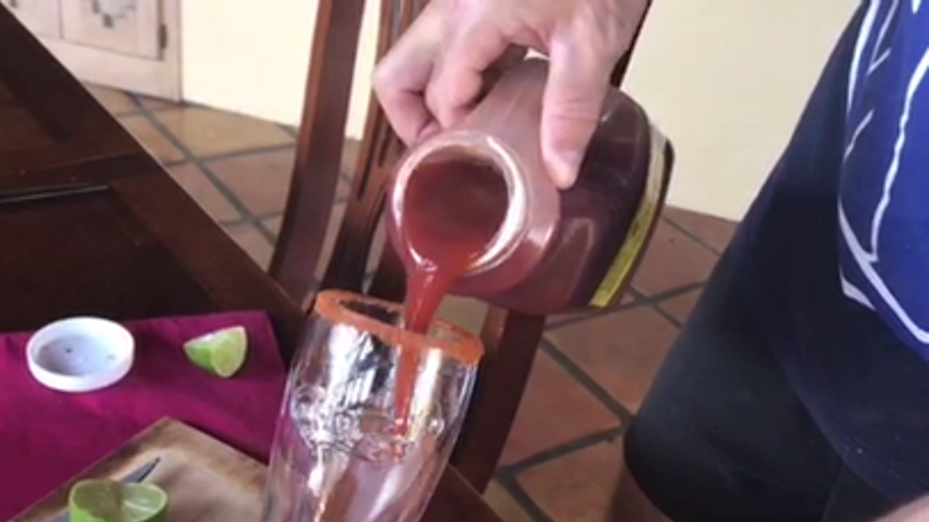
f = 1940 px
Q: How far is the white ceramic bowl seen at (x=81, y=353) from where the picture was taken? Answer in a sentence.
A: I'd estimate 116.2 centimeters.
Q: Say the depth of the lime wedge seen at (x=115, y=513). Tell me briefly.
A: Depth: 104.9 centimeters.
